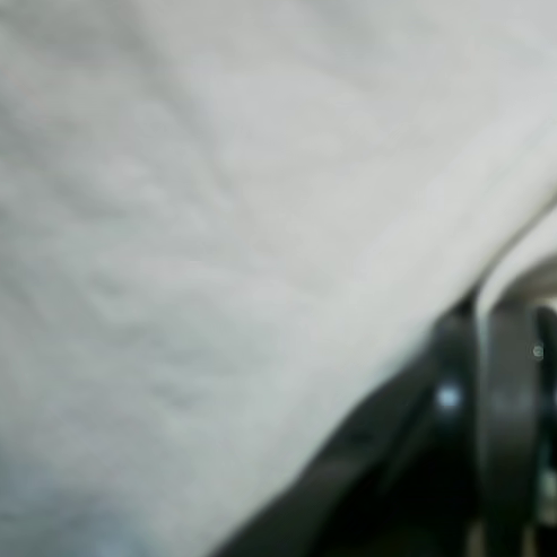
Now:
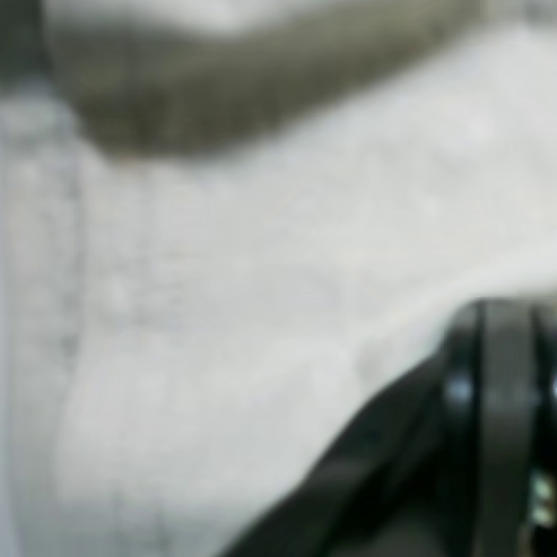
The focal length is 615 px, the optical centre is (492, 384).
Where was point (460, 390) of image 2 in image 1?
moved
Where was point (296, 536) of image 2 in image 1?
on the gripper
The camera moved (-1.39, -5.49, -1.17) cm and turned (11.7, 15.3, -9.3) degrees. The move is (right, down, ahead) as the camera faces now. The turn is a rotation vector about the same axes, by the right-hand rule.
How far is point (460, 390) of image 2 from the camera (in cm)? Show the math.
Same point in image 1: it moved, so can't triangulate
Estimated depth ~ 9.7 cm
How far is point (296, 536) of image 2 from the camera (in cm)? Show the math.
Same point in image 1: it moves with the camera, so can't triangulate
Estimated depth ~ 7.0 cm
